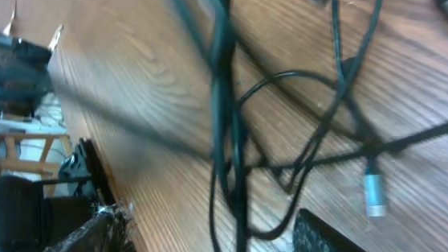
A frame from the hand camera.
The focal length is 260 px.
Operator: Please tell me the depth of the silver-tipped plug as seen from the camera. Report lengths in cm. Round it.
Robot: 18 centimetres
